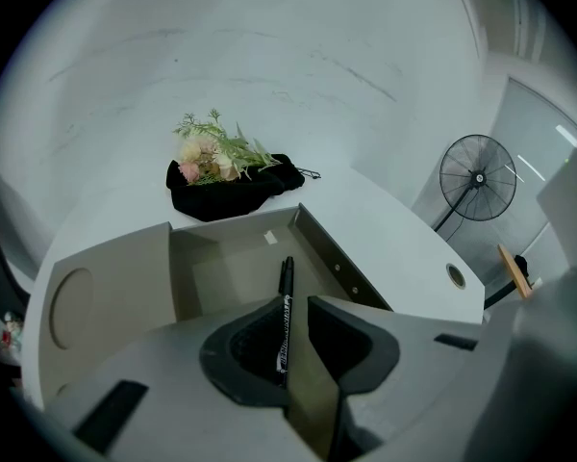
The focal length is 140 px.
Guess how far the black cloth located at (233, 192) is from the lens. [centimeters] Digits only.

21.4

Find which of the small bouquet located at (218, 155) and the black pen located at (287, 279) lies farther from the camera.

small bouquet

Tell me the distance from the viewpoint to the open box located at (223, 270). [centimeters] Digits only.

16.0

Could you estimate how far the point at (401, 151) is from the camera (centimeters)? Digits only.

58.9

What's the camera's distance to the point at (312, 285) (centimeters)? Digits only.

16.2

If you measured straight from the point at (272, 293) to the white worktop located at (391, 227) with a ruler, what would you get (centimeters)? Digits only.

28.8

Is the white worktop located at (391, 227) in front of the point at (416, 162), as seen from the camera?

Yes

Give me the depth of the point at (177, 265). [centimeters] Digits only.

14.7

